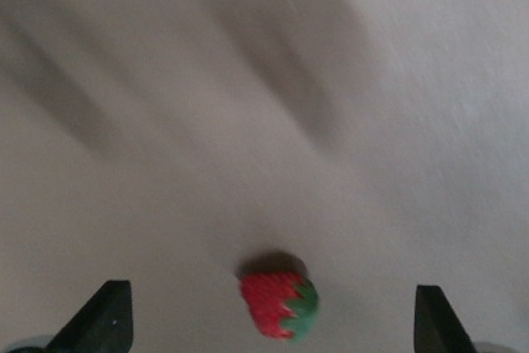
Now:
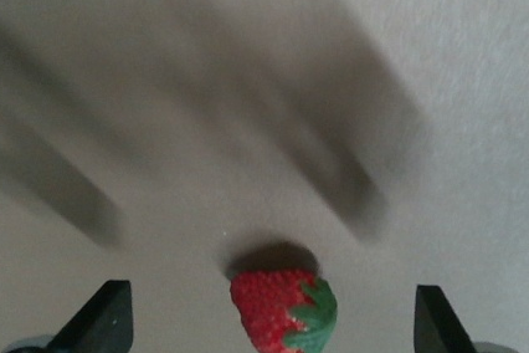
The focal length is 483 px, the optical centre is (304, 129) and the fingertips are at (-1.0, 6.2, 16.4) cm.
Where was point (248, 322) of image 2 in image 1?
[253, 310]
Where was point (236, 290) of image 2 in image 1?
[244, 287]
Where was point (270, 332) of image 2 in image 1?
[269, 317]
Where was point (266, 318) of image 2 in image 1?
[266, 308]
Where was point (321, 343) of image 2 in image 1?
[307, 326]
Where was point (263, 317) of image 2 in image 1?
[264, 306]
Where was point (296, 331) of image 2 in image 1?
[289, 317]
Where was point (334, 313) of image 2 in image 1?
[317, 305]
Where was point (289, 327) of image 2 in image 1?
[284, 314]
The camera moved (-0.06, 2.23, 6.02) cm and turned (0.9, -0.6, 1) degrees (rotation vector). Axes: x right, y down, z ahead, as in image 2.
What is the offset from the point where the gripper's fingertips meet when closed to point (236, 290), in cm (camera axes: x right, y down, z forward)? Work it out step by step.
Same point in image 1: (244, 287)
Lens distortion: small
Corrected for the turn = (244, 287) rotated by (-0.9, 0.6, -1) degrees = (252, 296)
Shift in x = 252 − 236 = 16 px
Pixels from centre = 252 − 304 = -52 px
Depth = (focal length × move right − pixels from centre × move ahead) / shift = (483 × (-0.06) − (-52) × 6.02) / 16 = (-28.98 − (-313.04)) / 16 = 284.06 / 16 = 17.8 cm
Right of the camera = (x − centre x) × depth / focal length = (236 − 304) × 17.8 / 483 = -2.5 cm
Down from the camera = (y − centre y) × depth / focal length = (290 − 129) × 17.8 / 483 = 5.9 cm
Offset = (right, down, depth) − fingertips = (-2.5, 5.9, 17.8) − (-1.0, 6.2, 16.4) = (-1.5, -0.3, 1.4) cm
Between the fingers? maybe
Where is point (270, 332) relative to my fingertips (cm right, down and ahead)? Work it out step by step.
Same point in image 1: (269, 317)
Lens distortion: small
Corrected for the turn = (269, 317) rotated by (-0.9, 0.6, -1) degrees = (277, 326)
Shift in x = 277 − 270 = 7 px, too small to triangulate
Estimated depth ≈ 16.2 cm
Right of the camera = (x − centre x) × depth / focal length = (270 − 304) × 16.2 / 483 = -1.1 cm
Down from the camera = (y − centre y) × depth / focal length = (332 − 129) × 16.2 / 483 = 6.8 cm
Offset = (right, down, depth) − fingertips = (-1.1, 6.8, 16.2) − (-1.0, 6.2, 16.4) = (-0.1, 0.6, -0.2) cm
Between the fingers? yes
